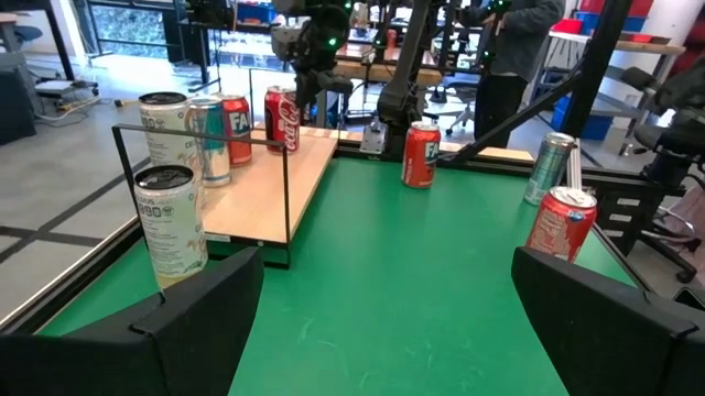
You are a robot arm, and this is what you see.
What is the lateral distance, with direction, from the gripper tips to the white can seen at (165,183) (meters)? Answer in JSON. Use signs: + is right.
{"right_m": -0.197}
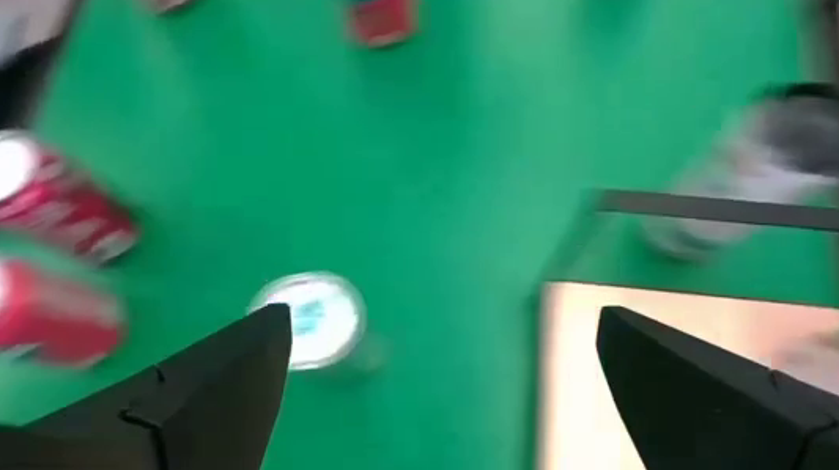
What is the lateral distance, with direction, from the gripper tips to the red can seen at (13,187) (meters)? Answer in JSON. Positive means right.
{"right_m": -0.256}
